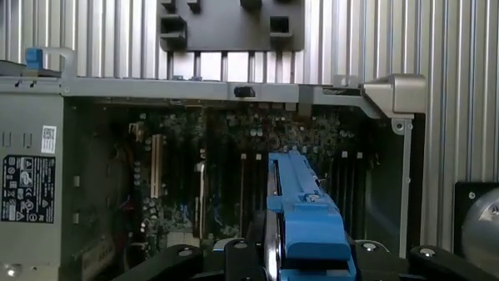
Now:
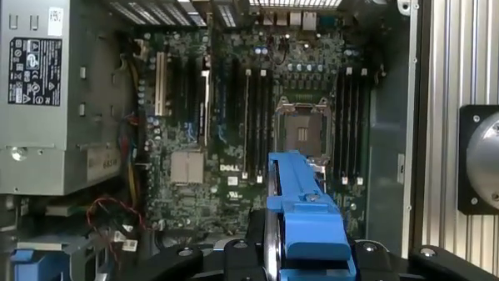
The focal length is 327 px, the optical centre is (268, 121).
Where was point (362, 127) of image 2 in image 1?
[357, 208]
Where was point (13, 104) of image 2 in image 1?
[7, 222]
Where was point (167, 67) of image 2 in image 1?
[162, 150]
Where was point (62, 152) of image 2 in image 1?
[56, 268]
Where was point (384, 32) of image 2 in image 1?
[380, 125]
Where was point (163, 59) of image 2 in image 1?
[159, 142]
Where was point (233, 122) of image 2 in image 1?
[229, 202]
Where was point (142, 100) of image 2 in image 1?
[137, 181]
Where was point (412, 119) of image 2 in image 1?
[406, 237]
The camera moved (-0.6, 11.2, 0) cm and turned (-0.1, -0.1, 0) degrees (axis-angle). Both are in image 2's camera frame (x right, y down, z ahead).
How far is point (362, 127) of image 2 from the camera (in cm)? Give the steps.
Same point in image 1: (357, 208)
Lens distortion: small
With the camera's turn undone = (357, 208) rotated by (0.1, 0.1, 0) degrees = (358, 207)
Parallax in y = 207 - 127 = 80 px
Pixels from centre = 207 - 121 = 86 px
Depth = (focal length × move down - pixels from centre × move ahead) / parallax = (327 × 11.2 - 86 × 0) / 80 = (3662.4 - 0) / 80 = 3662.4 / 80 = 45.8 cm
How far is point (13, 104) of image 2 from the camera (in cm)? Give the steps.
Same point in image 1: (7, 222)
Lens distortion: small
With the camera's turn undone = (7, 222) rotated by (0.1, 0.1, 0) degrees = (8, 221)
Parallax in y = 221 - 104 = 117 px
Pixels from centre = 221 - 121 = 100 px
Depth = (focal length × move down - pixels from centre × move ahead) / parallax = (327 × 11.2 - 100 × 0) / 117 = (3662.4 - 0) / 117 = 3662.4 / 117 = 31.3 cm
